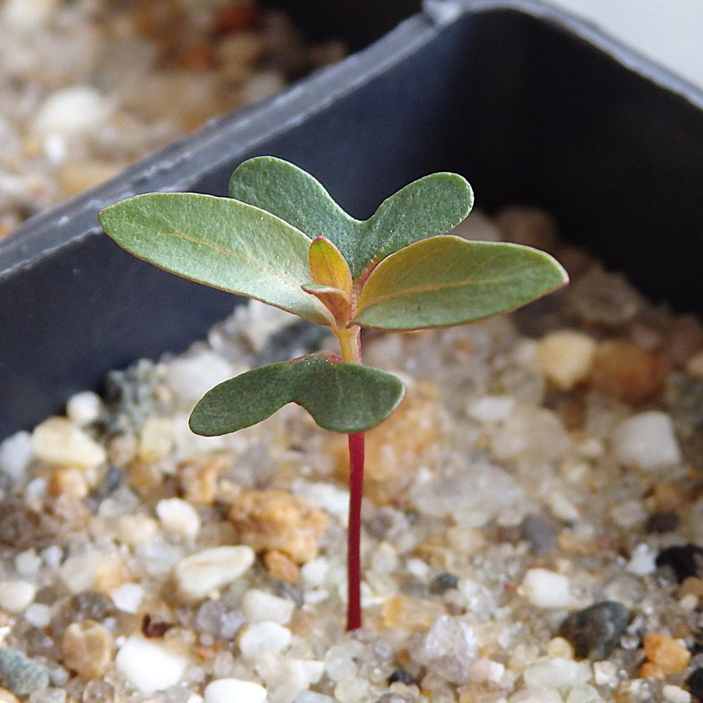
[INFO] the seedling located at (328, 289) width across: 1.7 centimeters
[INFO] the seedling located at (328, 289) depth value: 5.8 centimeters
